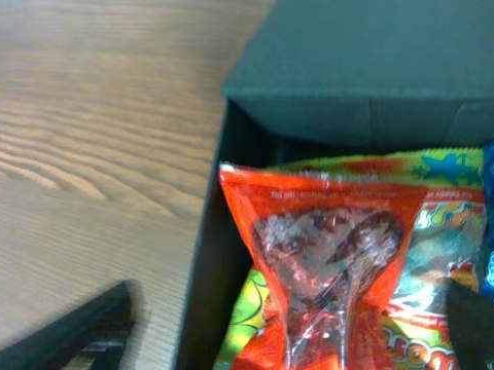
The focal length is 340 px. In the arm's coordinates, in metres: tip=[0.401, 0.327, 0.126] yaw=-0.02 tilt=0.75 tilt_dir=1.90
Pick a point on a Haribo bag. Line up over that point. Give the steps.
Haribo bag: at (325, 229)
Going straight down, the gripper lands at: (324, 295)
Gap right in the image ~ 0.003 m
Gap up in the image ~ 0.028 m
Image right, in the arm's axes = (cos(yaw), sin(yaw)) = (cos(-0.02), sin(-0.02)) = (1.000, -0.020)
Image up, in the arm's axes = (-sin(yaw), cos(yaw)) = (0.020, 1.000)
Move = gap right * image right + gap up * image up = 0.003 * (1.000, -0.020) + 0.028 * (0.020, 1.000) = (0.004, 0.028) m
New position = tip + move = (0.401, 0.327) + (0.004, 0.028) = (0.405, 0.355) m
Length of the move = sqrt(0.004**2 + 0.028**2) = 0.028 m
Lined up before moving (within 0.02 m)? 0.028 >= 0.02, so no
